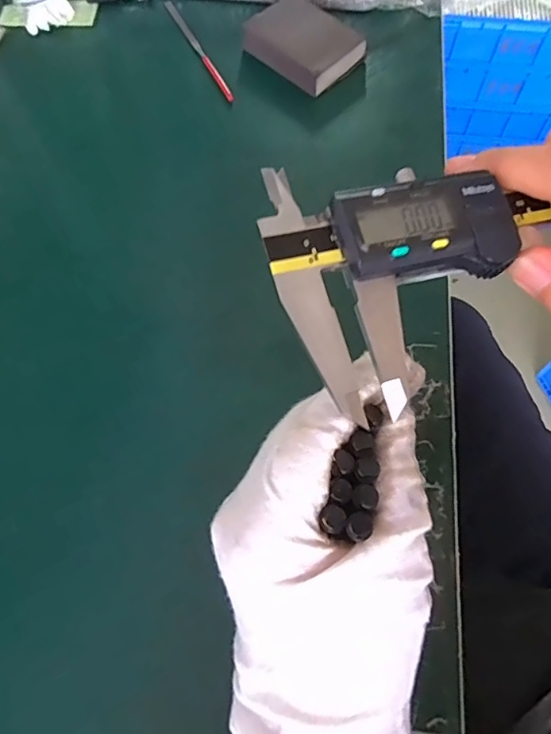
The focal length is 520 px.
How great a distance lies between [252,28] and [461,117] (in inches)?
35.40

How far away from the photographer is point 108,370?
70.5cm

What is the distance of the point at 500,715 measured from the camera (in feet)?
1.060

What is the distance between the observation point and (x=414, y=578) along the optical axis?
161 mm

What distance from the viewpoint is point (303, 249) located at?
0.529 feet

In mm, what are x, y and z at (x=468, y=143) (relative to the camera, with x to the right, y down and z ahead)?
(478, -553, 1230)

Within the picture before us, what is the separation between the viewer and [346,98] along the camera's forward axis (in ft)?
1.505

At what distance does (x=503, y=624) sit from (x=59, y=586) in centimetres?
42.1

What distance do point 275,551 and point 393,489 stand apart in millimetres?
42

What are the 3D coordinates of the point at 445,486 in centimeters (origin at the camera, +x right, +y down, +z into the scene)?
(10.7, 7.4, 32.8)

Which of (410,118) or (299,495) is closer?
(299,495)

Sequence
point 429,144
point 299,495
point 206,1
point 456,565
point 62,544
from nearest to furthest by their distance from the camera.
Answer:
point 299,495, point 456,565, point 429,144, point 206,1, point 62,544

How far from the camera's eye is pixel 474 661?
343 mm

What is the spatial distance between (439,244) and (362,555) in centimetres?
9.7

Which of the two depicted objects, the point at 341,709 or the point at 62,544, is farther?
the point at 62,544

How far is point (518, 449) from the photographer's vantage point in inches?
19.36

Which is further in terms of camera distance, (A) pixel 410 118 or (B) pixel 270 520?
(A) pixel 410 118

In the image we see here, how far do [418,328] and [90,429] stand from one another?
453mm

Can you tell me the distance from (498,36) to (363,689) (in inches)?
46.98

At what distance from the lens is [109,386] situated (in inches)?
27.18

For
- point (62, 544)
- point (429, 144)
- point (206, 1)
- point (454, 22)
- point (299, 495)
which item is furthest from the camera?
point (454, 22)

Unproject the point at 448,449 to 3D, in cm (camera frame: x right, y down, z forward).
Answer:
(11.2, 5.3, 33.6)

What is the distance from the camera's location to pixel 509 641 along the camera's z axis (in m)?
0.347
